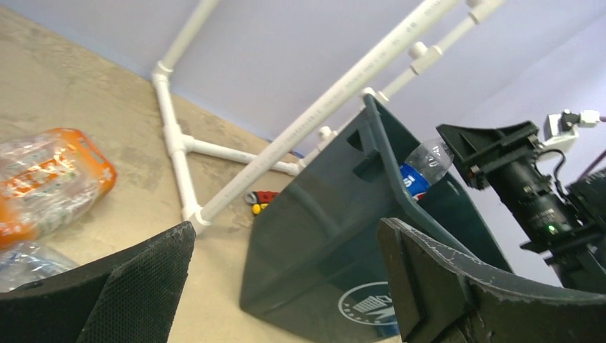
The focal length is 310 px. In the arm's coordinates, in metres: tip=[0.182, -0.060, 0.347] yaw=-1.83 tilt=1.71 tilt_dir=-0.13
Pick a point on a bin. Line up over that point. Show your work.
Bin: pixel (314, 291)
Going straight down, the gripper lands: below the picture
Error right in the picture: about 0.207 m
Error up in the picture: about 0.143 m
Picture right, in the arm's axes = (cos(yaw), sin(yaw)) = (cos(-1.83), sin(-1.83)) = (-0.256, -0.967)
Picture up, in the arm's axes = (-sin(yaw), cos(yaw)) = (0.967, -0.256)
Move = error right * picture right + error up * picture up = 0.207 * (-0.256, -0.967) + 0.143 * (0.967, -0.256) = (0.085, -0.237) m
Goal = tip + move = (0.182, -0.060) + (0.085, -0.237) = (0.267, -0.297) m
Distance to move = sqrt(0.085^2 + (-0.237)^2) = 0.252 m
Lined up before moving (within 0.02 m)? 0.252 >= 0.02, so no
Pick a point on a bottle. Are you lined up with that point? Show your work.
Bottle: pixel (426, 166)
Going straight down, the gripper lands: below the picture
Error right in the picture: about 0.259 m
Error up in the picture: about 0.285 m
Picture right, in the arm's axes = (cos(yaw), sin(yaw)) = (cos(-1.83), sin(-1.83)) = (-0.256, -0.967)
Picture up, in the arm's axes = (-sin(yaw), cos(yaw)) = (0.967, -0.256)
Move = error right * picture right + error up * picture up = 0.259 * (-0.256, -0.967) + 0.285 * (0.967, -0.256) = (0.209, -0.323) m
Goal = tip + move = (0.182, -0.060) + (0.209, -0.323) = (0.391, -0.383) m
Distance to move = sqrt(0.209^2 + (-0.323)^2) = 0.385 m
Lined up (within 0.02 m)? 0.385 >= 0.02, so no
